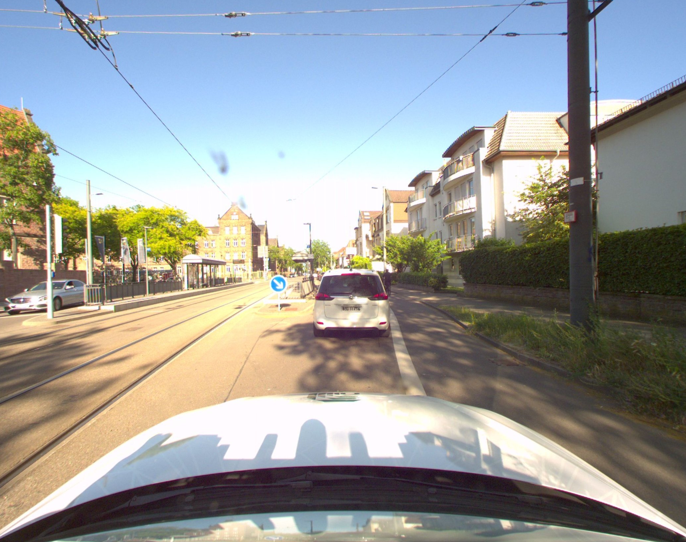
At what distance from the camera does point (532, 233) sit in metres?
15.7

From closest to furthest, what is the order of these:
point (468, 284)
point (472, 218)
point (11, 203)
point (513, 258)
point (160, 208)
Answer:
point (513, 258), point (468, 284), point (472, 218), point (11, 203), point (160, 208)

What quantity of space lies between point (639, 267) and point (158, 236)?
51.6 meters

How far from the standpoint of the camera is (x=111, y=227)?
52.6 metres

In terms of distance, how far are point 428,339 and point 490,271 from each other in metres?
8.03

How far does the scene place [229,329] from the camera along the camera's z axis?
8737 mm

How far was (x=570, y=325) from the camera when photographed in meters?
4.85

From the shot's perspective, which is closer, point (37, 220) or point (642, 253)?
point (642, 253)

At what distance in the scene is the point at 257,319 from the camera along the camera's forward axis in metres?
10.4

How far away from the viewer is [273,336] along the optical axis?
7.65m

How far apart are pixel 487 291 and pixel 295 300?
8.60 meters

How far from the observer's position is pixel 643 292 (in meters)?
7.97

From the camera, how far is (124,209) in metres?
51.5

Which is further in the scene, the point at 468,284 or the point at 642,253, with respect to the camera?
the point at 468,284

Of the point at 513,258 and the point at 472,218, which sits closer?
the point at 513,258

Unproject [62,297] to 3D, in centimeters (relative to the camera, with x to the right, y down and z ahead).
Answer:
(-1338, 126, 1468)

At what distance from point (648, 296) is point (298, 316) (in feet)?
30.6

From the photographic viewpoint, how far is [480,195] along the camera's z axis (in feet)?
73.9

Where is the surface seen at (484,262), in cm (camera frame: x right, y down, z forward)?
(617, -37, 1433)

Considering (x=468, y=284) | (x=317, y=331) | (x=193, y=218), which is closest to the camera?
(x=317, y=331)

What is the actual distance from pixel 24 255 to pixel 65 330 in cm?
3233

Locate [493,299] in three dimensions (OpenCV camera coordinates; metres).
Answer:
(6.41, 1.21, 14.03)

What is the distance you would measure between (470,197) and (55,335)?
23.7 meters
